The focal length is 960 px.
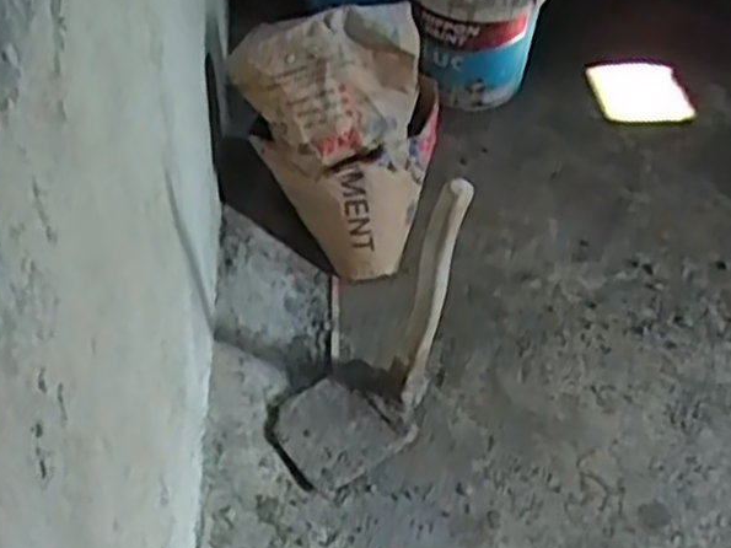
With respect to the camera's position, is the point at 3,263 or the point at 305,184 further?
the point at 305,184

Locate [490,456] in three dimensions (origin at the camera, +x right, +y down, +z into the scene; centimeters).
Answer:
(20.0, 29.1, 153.9)

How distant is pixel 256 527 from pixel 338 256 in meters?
0.535

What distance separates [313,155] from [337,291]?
29.4 centimetres

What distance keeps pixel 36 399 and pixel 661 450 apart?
1201 mm

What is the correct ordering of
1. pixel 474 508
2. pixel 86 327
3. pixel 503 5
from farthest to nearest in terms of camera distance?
pixel 503 5, pixel 474 508, pixel 86 327

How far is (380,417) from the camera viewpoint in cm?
154.8

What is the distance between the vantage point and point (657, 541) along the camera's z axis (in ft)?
4.755

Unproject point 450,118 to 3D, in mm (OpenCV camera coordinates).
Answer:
(177, -325, 2007)

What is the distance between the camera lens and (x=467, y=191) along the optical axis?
3.260 ft

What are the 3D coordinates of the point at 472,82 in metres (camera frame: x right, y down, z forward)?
(0.229, -0.410, 2.059)

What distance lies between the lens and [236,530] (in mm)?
1382

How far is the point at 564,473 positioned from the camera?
4.989 ft

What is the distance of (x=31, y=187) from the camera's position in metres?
0.565

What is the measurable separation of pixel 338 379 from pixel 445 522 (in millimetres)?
293

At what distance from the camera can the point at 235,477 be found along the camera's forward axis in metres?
1.431

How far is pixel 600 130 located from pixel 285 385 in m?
0.933

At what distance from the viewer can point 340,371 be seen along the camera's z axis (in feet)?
5.303

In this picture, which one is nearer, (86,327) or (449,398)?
(86,327)

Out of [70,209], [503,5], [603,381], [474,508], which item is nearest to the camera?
[70,209]

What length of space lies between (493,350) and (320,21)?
0.628 metres

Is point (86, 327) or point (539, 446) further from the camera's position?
point (539, 446)

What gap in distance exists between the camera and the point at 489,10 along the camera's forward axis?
1885 mm
